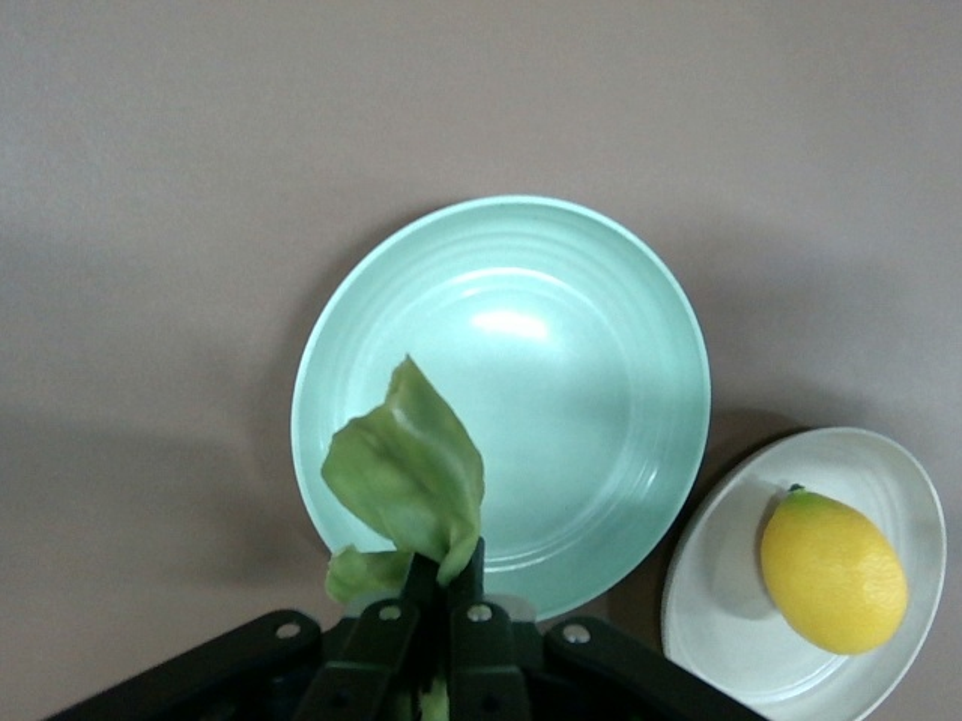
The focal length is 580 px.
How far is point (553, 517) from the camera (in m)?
0.29
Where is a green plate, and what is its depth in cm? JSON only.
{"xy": [603, 376], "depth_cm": 28.7}
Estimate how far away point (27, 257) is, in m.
0.22
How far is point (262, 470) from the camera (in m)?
0.25
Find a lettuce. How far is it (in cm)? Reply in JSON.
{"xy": [411, 472], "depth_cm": 12.9}
